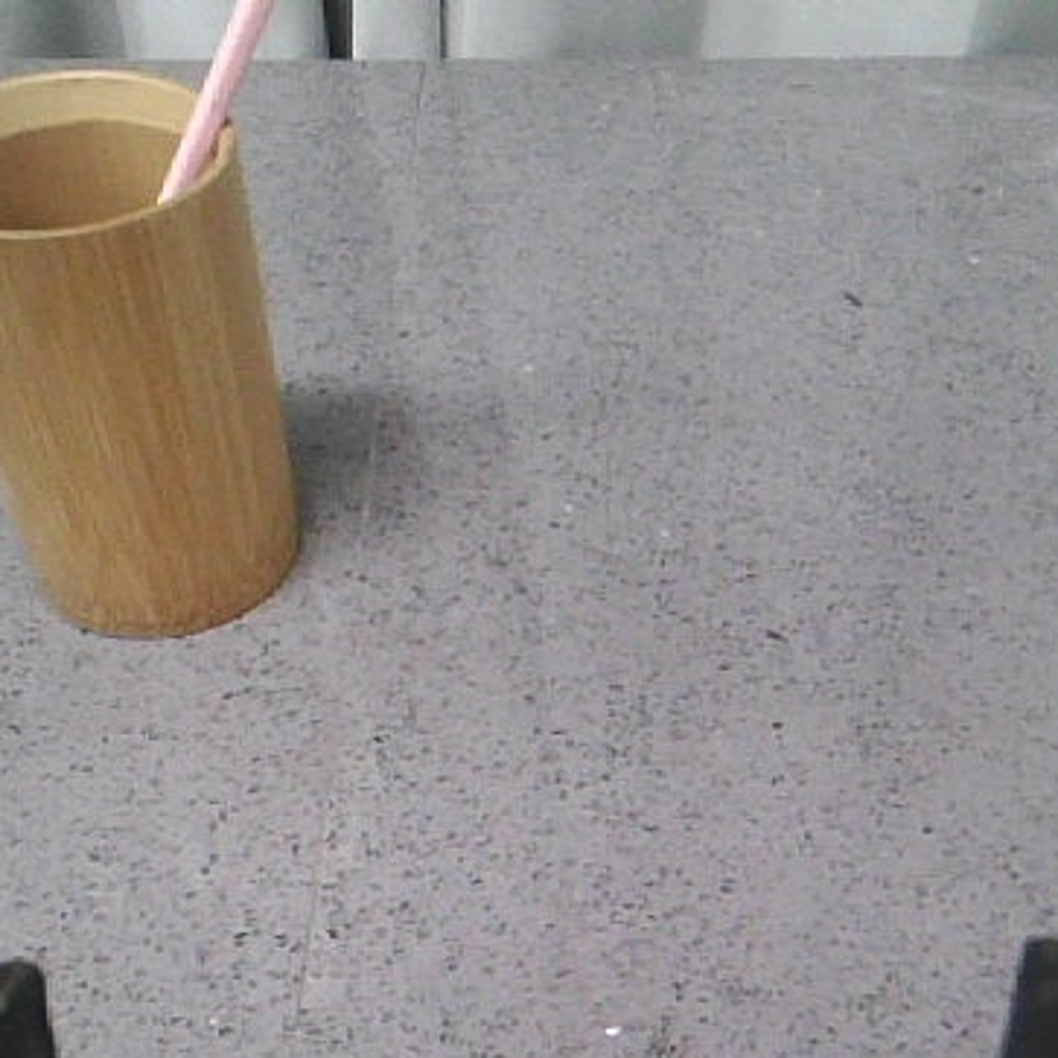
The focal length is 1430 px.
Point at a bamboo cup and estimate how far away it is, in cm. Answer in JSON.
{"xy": [100, 313], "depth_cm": 32.8}
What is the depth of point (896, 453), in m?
0.46
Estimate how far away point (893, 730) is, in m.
0.38
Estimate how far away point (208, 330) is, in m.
0.35
